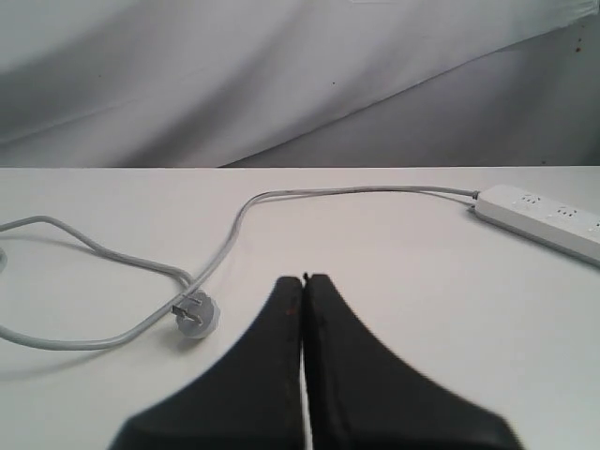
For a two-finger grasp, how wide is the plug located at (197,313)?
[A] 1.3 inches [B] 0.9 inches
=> A
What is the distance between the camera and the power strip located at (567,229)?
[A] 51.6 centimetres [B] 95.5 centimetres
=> A
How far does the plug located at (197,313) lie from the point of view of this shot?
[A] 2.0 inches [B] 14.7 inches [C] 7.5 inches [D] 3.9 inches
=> B
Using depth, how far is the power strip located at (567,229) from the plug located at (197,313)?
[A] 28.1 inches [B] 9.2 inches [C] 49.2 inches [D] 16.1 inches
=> D
